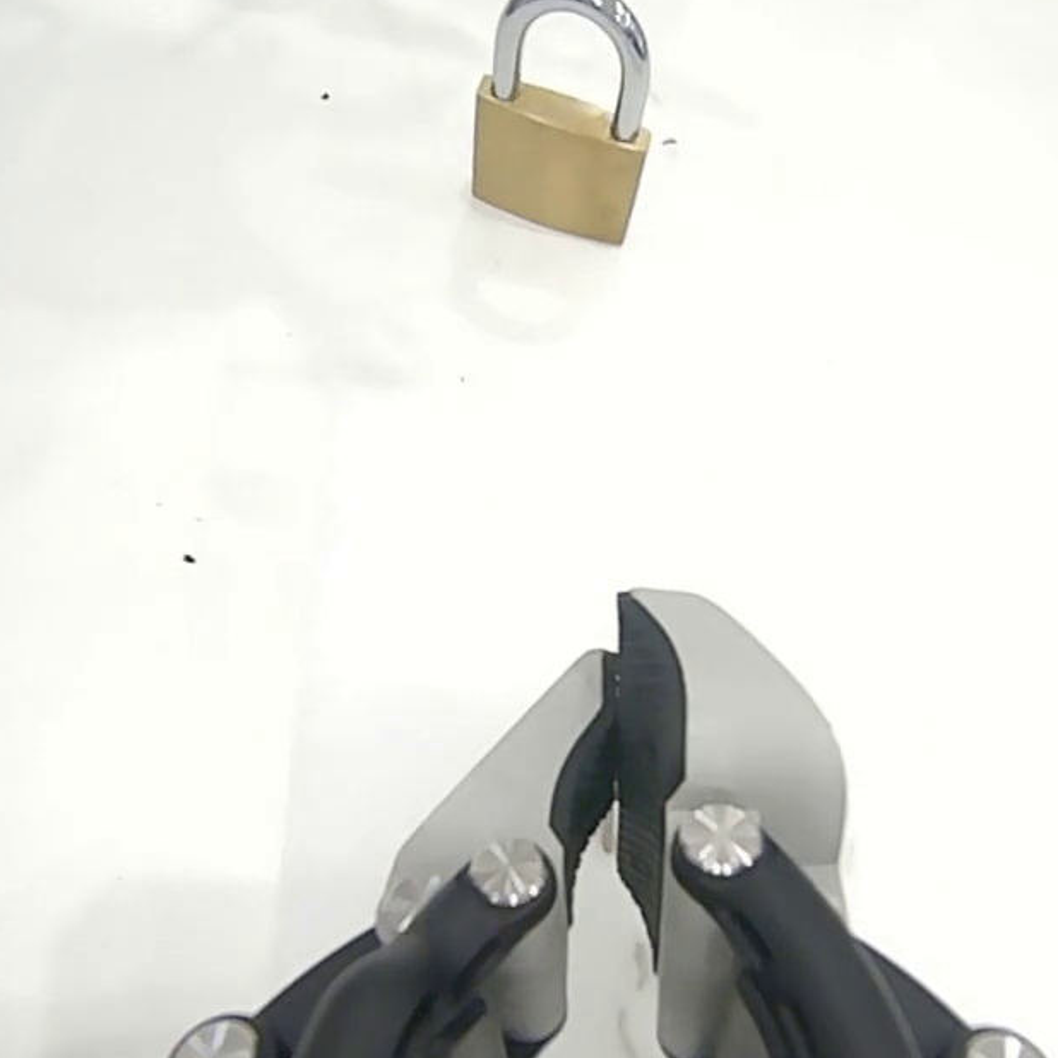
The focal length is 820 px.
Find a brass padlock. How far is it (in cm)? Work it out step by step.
Position in the image: (562, 163)
Edge pixels: (481, 80), (640, 121)
Size in the image = √((640 − 481)² + (121 − 80)²) = 164 px
Physical size ≈ 4.2 cm
Depth = focal length × physical size / size in the image = 820 × 4.2 / 164 = 21.0 cm
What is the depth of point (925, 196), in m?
0.257
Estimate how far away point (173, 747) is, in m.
0.168
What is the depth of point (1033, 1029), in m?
0.174
